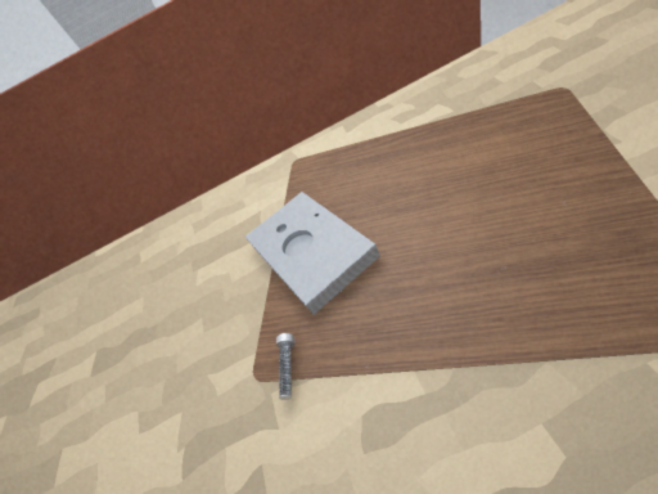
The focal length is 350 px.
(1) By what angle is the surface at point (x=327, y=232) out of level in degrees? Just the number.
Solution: 0
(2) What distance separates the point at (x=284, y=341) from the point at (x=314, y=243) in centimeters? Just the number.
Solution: 8.0
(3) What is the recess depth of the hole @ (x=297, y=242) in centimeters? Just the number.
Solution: 0.6
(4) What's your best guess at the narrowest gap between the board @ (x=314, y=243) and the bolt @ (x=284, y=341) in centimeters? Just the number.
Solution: 2.1
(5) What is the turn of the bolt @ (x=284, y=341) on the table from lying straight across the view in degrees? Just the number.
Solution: 85
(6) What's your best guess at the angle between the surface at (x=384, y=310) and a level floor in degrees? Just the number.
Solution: 0
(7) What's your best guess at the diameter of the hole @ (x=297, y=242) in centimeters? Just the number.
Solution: 2.7
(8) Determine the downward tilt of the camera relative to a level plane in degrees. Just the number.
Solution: 46
